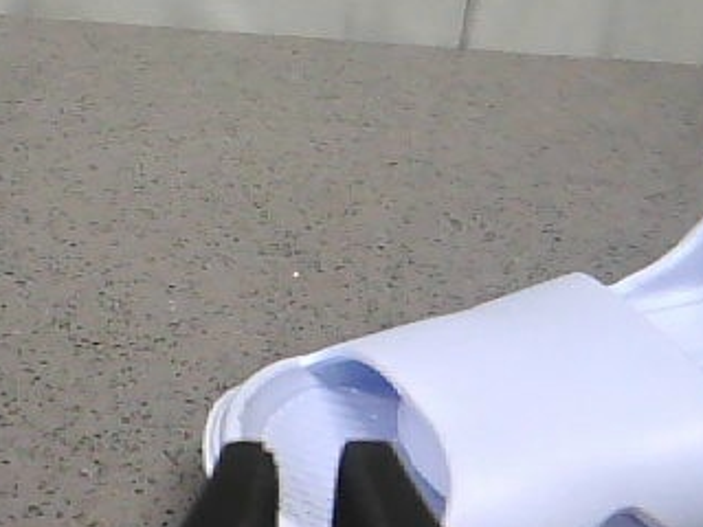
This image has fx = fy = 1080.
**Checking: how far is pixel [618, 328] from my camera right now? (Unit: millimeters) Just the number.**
294

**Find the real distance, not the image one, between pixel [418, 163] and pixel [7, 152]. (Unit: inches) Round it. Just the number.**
7

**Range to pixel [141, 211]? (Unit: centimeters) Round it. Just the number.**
42

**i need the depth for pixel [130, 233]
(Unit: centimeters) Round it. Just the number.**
40

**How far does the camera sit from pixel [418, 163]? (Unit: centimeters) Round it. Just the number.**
50

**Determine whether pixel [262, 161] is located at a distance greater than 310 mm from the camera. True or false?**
true

